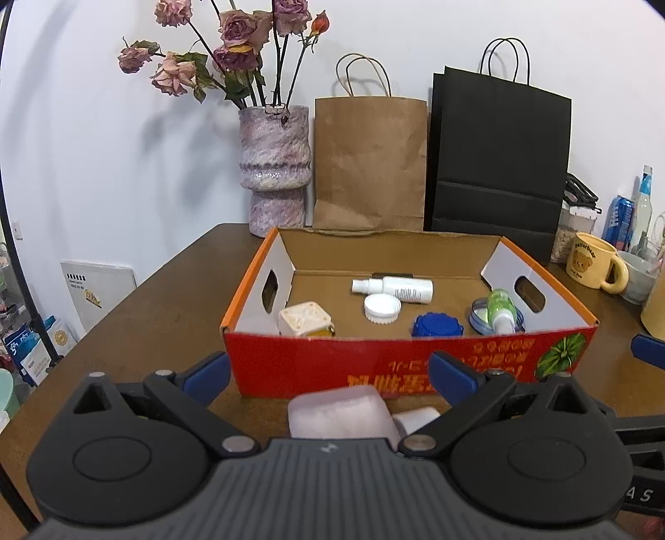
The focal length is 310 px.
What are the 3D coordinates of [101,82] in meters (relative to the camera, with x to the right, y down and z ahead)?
(-0.630, -0.535, 0.545)

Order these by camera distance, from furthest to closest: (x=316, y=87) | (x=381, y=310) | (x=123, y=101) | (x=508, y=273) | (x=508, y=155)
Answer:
(x=123, y=101)
(x=316, y=87)
(x=508, y=155)
(x=508, y=273)
(x=381, y=310)

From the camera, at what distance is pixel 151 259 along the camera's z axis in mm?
770

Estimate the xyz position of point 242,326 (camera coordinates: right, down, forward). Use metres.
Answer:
(-0.068, 0.038, 0.231)

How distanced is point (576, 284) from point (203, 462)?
60.7cm

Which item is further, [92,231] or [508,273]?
[92,231]

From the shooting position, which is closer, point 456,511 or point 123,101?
point 456,511

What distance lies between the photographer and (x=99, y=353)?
0.265 metres

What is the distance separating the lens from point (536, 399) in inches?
2.76

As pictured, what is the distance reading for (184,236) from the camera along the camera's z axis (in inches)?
28.44

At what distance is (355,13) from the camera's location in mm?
444

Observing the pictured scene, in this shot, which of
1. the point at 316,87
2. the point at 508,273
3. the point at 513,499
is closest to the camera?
the point at 513,499

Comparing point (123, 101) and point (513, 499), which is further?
point (123, 101)

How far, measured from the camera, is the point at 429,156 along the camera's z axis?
526 mm

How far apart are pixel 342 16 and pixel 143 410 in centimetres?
67.5

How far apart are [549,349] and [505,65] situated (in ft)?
1.868

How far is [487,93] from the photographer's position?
1.318 feet

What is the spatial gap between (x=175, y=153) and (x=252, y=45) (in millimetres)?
383

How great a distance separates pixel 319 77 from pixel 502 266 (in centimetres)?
47.8

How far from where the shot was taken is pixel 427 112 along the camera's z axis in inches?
19.11

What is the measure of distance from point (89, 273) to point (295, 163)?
0.855 metres

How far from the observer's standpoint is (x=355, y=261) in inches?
16.96

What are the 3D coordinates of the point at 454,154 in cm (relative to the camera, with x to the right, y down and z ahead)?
(20.3, -20.2, 45.4)
